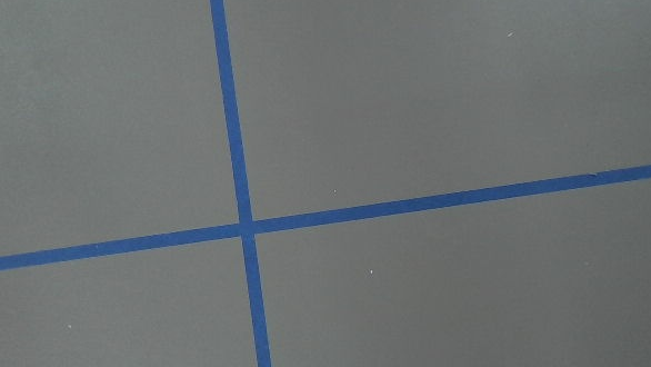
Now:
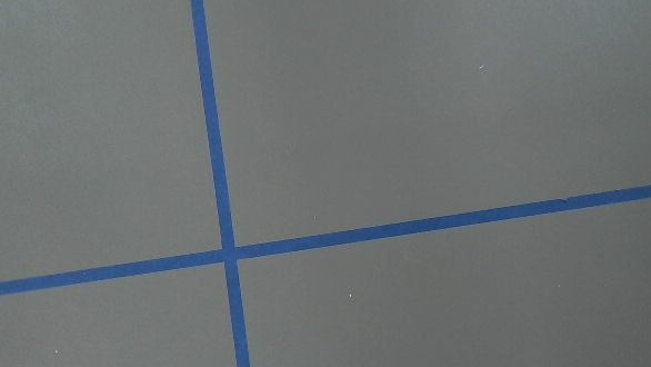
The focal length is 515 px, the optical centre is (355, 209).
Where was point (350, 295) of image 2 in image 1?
[371, 271]
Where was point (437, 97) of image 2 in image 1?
[463, 66]
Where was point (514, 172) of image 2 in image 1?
[543, 146]
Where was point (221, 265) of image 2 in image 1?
[238, 239]
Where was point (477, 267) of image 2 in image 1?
[503, 243]
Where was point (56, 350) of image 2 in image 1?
[68, 326]
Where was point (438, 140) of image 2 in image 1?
[464, 111]
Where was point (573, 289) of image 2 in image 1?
[602, 267]
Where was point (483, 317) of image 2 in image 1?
[509, 295]
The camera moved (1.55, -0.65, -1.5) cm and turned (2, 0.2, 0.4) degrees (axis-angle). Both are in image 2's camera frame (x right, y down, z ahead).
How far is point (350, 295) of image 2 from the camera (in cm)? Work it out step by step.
Match in image 1: (371, 271)
Lens distortion: small
Corrected for the turn = (371, 271) rotated by (-2, -0.2, -0.4) degrees = (370, 289)
Parallax in x = 370 - 350 = 20 px
Pixels from centre = 370 - 355 = 15 px
Depth = (focal length · move right - pixels from centre · move ahead) / parallax = (515 · 1.55 - 15 · (-1.5)) / 20 = (798.25 - (-22.5)) / 20 = 820.75 / 20 = 41.0 cm
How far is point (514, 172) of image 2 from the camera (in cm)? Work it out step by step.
Match in image 1: (543, 146)
Lens distortion: small
Corrected for the turn = (543, 146) rotated by (-2, -0.2, -0.4) degrees = (540, 163)
Parallax in x = 540 - 514 = 26 px
Pixels from centre = 540 - 355 = 185 px
Depth = (focal length · move right - pixels from centre · move ahead) / parallax = (515 · 1.55 - 185 · (-1.5)) / 26 = (798.25 - (-277.5)) / 26 = 1075.75 / 26 = 41.4 cm
